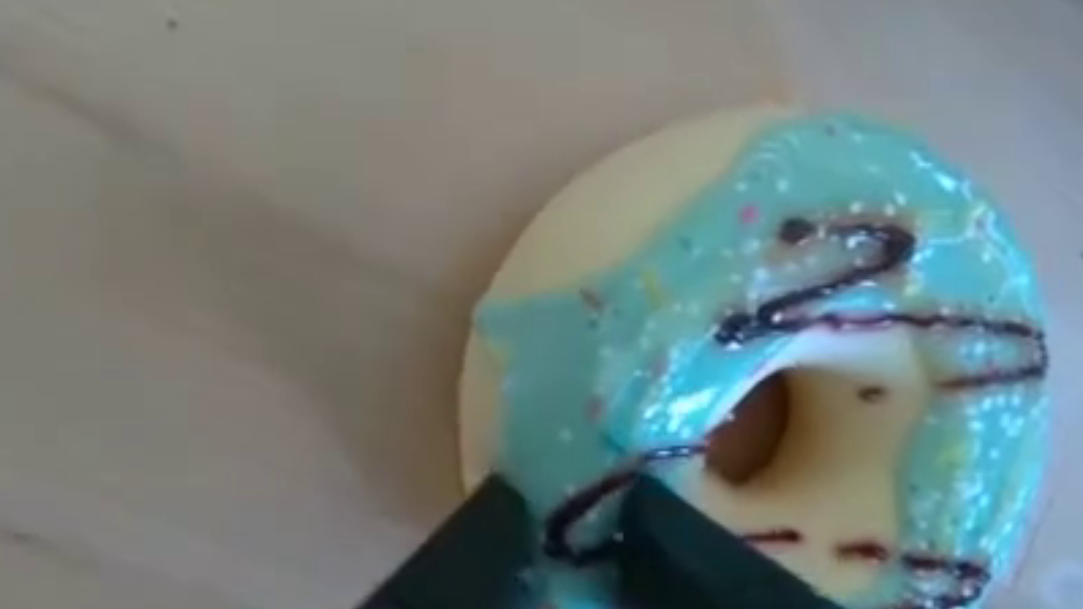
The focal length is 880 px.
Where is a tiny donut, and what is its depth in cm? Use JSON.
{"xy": [755, 335], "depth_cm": 9.4}
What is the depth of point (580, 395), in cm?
9.4
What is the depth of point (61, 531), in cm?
10.3
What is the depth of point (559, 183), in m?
0.118
